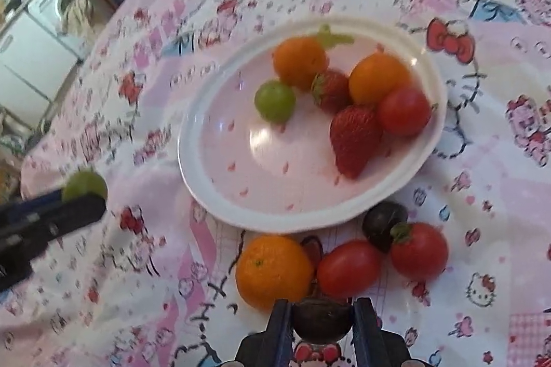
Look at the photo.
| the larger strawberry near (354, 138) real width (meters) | 0.03 |
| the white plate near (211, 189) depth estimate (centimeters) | 21 |
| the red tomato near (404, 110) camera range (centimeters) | 17 |
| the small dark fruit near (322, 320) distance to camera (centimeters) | 12 |
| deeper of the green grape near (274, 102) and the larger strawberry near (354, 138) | green grape |
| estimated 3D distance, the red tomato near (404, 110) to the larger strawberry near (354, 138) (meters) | 0.04 |
